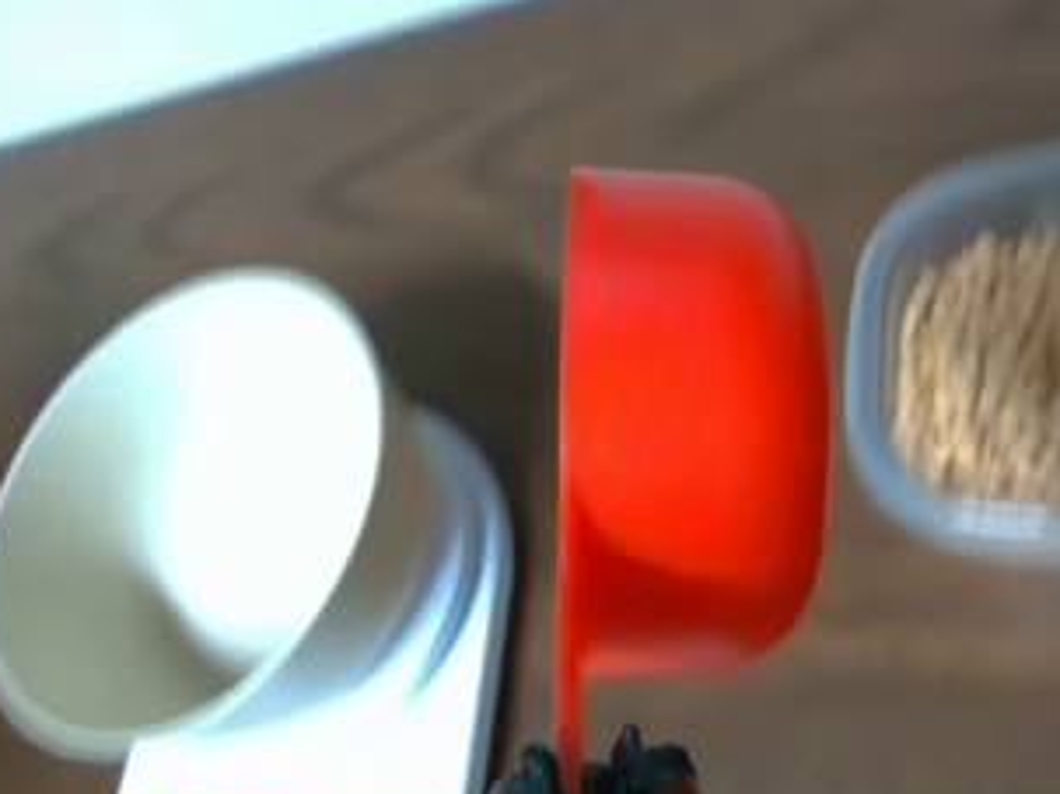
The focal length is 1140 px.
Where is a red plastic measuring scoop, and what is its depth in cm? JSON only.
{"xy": [690, 491], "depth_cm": 9.2}
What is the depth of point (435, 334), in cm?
49.7
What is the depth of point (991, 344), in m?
0.33
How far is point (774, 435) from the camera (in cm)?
9.4
